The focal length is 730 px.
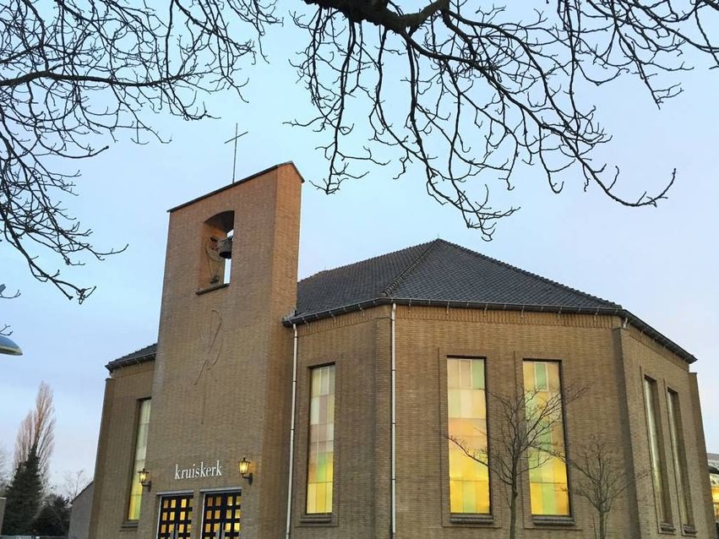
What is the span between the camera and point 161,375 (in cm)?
2512

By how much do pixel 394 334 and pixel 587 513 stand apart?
6.88 meters

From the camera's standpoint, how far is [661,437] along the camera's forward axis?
22249 mm

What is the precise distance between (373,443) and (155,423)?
8.81 m

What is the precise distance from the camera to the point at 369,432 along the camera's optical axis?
19.8 meters

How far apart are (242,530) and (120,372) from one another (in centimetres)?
1094

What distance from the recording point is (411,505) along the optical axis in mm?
18763

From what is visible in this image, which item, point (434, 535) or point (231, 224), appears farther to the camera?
point (231, 224)

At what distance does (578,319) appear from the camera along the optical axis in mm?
20967

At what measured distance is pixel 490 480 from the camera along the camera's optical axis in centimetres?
1937

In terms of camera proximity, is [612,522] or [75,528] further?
[75,528]

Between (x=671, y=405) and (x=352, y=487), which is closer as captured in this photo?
(x=352, y=487)

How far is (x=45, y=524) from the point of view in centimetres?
5433

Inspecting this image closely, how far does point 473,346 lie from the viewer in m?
20.6

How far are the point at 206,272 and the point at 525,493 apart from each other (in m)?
12.9

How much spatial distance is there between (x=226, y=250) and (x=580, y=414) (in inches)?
498

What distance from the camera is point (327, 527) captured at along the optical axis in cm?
1983

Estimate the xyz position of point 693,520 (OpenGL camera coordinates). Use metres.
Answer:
(10.48, -7.90, -22.85)

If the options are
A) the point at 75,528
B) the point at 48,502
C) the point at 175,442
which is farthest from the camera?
the point at 48,502

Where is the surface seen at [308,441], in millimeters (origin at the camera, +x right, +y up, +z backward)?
(-1481, -5024, -21432)

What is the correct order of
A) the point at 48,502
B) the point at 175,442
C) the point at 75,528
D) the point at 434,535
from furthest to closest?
the point at 48,502 > the point at 75,528 > the point at 175,442 > the point at 434,535

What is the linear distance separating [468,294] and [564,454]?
5.17 m

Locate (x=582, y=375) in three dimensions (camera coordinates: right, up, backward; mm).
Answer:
(6264, -2979, -20483)
